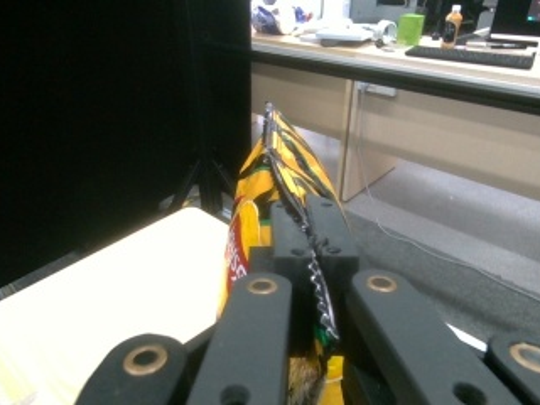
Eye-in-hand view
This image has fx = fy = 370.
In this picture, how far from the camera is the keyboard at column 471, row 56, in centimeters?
Maybe 130.7 centimeters.
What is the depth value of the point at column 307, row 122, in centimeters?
About 185.1 centimeters from the camera.
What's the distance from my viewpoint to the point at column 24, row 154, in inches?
I'd say 43.8 inches.
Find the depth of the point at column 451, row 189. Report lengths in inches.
About 79.5 inches.
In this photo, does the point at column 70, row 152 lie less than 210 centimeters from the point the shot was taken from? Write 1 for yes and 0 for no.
1
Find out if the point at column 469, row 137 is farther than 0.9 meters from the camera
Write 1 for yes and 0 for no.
1
